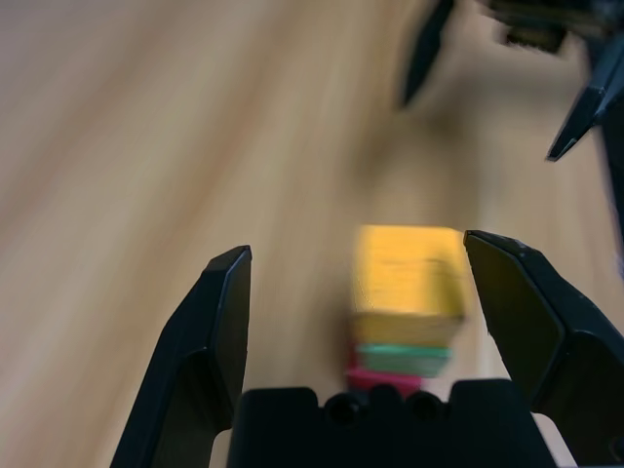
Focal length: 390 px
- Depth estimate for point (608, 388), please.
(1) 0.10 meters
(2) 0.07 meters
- 2
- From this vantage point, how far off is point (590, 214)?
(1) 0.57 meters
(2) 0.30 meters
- 2
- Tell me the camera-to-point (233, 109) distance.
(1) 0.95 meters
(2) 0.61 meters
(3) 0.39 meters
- 3
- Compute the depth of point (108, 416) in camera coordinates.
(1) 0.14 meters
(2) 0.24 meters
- 2
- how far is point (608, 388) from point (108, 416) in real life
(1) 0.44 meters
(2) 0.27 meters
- 2
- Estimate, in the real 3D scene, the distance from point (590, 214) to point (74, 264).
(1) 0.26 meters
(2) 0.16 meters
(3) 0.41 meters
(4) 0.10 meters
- 3
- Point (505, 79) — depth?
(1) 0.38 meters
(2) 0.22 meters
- 1
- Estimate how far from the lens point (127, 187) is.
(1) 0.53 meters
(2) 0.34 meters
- 2
